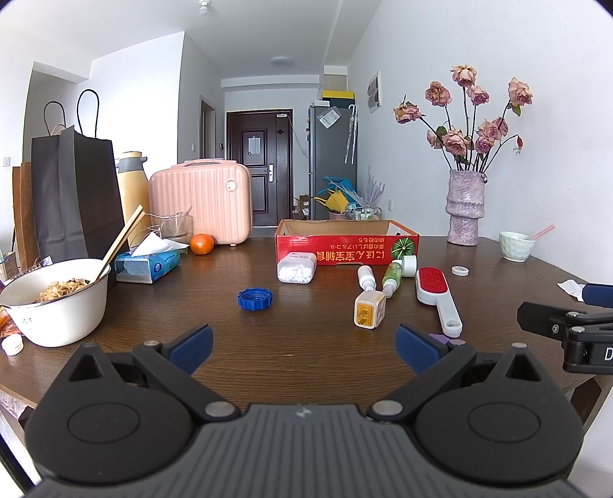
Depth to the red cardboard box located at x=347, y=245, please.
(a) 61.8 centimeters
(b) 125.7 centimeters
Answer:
a
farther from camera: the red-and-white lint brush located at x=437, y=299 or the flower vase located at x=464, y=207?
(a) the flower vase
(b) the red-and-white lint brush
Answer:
a
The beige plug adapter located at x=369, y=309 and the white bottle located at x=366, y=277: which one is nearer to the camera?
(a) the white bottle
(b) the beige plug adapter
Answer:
b
